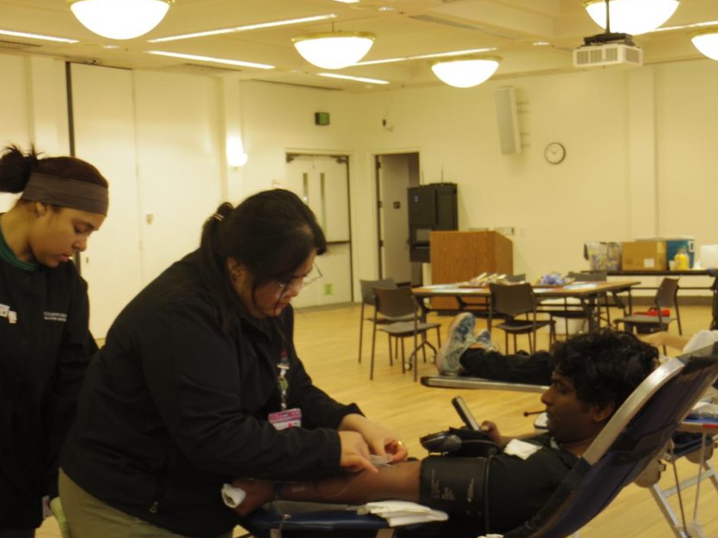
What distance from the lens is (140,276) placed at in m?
13.1

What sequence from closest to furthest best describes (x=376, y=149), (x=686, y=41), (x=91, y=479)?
(x=91, y=479), (x=686, y=41), (x=376, y=149)

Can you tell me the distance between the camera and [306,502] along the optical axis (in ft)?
8.24

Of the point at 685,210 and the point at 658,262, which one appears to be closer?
the point at 658,262

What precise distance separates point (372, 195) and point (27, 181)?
14239 millimetres

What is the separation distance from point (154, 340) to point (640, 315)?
28.5 feet

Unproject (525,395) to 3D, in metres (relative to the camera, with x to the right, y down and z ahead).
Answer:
(1.28, 0.98, 8.50)

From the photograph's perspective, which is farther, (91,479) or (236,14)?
(236,14)

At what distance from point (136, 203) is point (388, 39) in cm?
351

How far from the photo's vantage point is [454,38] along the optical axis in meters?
12.3

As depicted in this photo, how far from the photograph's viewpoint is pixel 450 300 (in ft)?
45.7

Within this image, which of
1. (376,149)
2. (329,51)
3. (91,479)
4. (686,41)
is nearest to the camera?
(91,479)

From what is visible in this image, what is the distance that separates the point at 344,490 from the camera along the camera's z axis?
97.7 inches

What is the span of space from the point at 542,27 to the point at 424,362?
12.7 feet

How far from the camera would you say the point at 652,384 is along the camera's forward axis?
2411 mm

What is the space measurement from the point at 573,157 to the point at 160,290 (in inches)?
525

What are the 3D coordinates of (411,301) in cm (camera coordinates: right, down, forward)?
(46, 28, 970)

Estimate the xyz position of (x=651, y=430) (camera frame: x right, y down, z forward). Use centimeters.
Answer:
(68, 38, 259)

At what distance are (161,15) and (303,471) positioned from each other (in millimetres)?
6101

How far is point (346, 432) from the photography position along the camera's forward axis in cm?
235

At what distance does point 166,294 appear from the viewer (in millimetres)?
2186

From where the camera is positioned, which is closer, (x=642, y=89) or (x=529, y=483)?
(x=529, y=483)

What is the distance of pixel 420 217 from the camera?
1600cm
